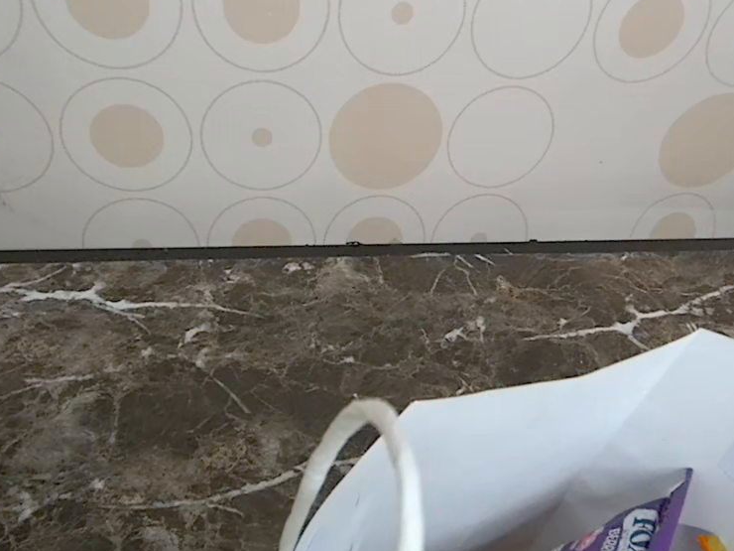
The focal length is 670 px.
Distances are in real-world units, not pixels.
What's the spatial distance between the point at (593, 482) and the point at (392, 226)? roughly 42.3 centimetres
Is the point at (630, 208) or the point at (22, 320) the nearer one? Should be the point at (22, 320).
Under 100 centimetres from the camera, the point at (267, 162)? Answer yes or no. Yes
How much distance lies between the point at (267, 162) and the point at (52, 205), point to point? It comes to 19.3 centimetres.
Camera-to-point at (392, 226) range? 67.2 centimetres.
